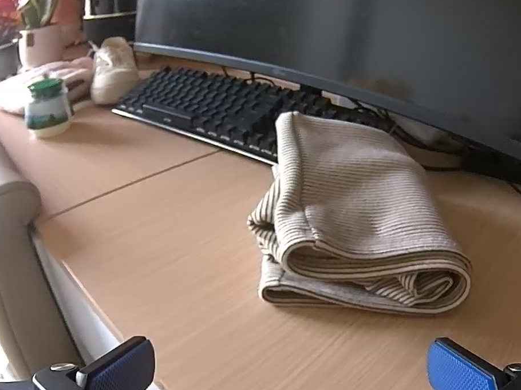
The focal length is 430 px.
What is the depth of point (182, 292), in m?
0.300
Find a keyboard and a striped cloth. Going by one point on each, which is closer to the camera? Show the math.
Keyboard: pixel (225, 111), depth ≈ 52.9 cm
Striped cloth: pixel (346, 225), depth ≈ 29.5 cm
Compare the depths: 29.5 < 52.9
Closer to the camera: striped cloth
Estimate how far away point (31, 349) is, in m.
0.367
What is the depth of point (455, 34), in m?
0.369
